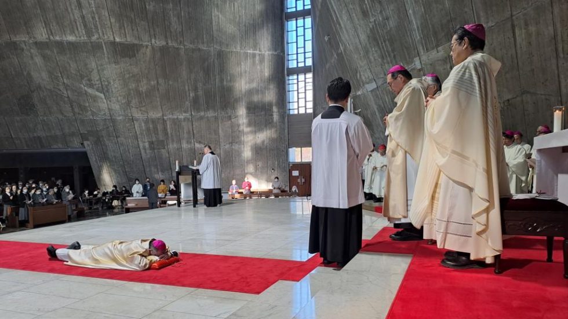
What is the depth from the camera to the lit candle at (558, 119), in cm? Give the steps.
Edges: (559, 105), (558, 131)
Actual span parallel to the image plane ≈ 24.3 cm
Span in pixels = √((559 − 558)² + (131 − 105)²) = 26 px
Focal length ≈ 370 px
Distance = focal length × actual span / span in pixels = 370 × 24.3 / 26 = 345.8 cm
